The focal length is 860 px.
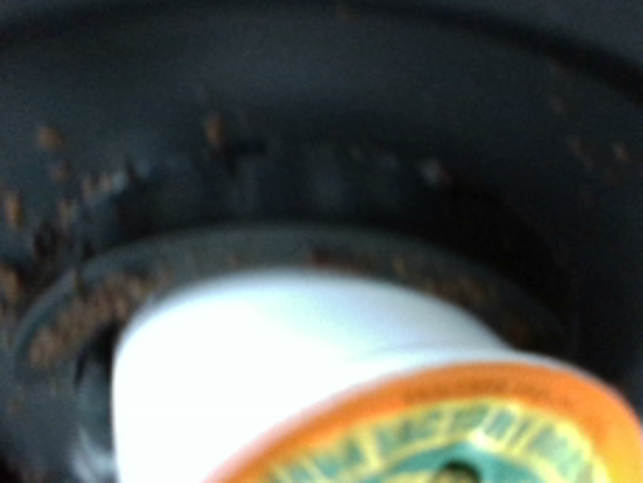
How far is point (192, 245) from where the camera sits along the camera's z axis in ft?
0.236

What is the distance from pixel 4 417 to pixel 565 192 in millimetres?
75

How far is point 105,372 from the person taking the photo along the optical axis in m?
0.088

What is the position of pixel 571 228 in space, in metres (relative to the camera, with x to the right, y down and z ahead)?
(0.024, -0.001, 0.080)

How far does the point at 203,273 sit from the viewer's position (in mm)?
75

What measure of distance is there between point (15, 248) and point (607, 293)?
0.059 meters

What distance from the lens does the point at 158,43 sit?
6.5cm

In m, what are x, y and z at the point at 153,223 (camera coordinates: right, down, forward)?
(-0.014, -0.002, 0.074)

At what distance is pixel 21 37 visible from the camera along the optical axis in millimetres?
61

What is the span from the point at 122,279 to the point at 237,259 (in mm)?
10

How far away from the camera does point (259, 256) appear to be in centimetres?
7.3

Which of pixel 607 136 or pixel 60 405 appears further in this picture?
pixel 60 405

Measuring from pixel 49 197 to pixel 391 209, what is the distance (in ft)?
0.102

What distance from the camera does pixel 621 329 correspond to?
92mm

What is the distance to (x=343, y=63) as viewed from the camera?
0.217 feet

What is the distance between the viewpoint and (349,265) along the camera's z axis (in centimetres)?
7.3

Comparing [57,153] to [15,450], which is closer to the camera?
[57,153]

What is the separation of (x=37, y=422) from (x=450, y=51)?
0.075 metres

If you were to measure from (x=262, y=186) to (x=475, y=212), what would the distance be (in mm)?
19

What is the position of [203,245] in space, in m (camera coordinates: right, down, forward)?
(-0.010, 0.000, 0.072)

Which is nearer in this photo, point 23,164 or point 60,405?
point 23,164
